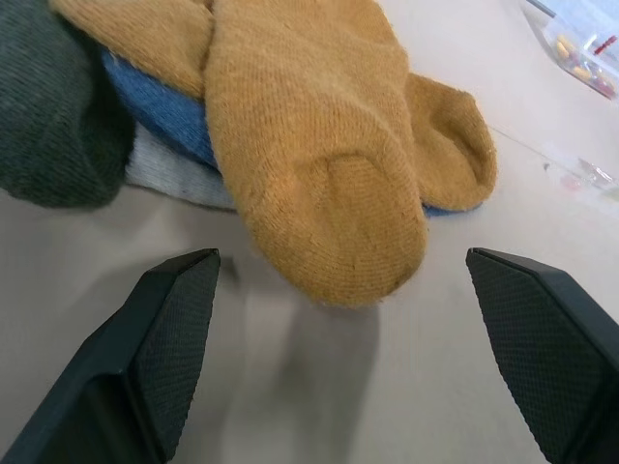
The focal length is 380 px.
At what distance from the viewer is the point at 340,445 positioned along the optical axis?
0.317 ft

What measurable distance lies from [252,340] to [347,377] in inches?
1.14

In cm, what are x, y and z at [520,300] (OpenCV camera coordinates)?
(4.4, 1.4, 7.9)

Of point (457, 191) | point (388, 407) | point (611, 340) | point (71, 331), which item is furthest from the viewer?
point (457, 191)

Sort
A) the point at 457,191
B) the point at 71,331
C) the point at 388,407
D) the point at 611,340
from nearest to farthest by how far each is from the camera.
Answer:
the point at 611,340
the point at 71,331
the point at 388,407
the point at 457,191

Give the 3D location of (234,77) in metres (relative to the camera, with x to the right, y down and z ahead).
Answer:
(-0.018, -0.038, 0.093)

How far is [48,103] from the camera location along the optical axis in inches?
3.34

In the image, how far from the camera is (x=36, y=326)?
8.0 centimetres

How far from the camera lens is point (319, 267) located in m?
0.09

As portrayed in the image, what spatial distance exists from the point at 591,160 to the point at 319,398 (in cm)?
30.6

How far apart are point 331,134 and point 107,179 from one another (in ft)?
0.20

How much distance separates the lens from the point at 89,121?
95 millimetres

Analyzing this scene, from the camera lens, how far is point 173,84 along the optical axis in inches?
3.82

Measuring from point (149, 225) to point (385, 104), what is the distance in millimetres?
86

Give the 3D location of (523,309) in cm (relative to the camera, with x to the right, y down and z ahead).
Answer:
(4.4, 1.6, 7.8)

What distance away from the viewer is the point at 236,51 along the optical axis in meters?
0.10

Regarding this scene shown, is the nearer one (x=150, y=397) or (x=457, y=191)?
(x=150, y=397)

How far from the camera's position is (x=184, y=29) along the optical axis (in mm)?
105

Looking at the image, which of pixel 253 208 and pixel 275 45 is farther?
pixel 275 45

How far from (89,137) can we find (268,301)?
63 mm

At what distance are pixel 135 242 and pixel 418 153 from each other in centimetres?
11.6

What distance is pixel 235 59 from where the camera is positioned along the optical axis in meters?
0.10

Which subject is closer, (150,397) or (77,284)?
(150,397)
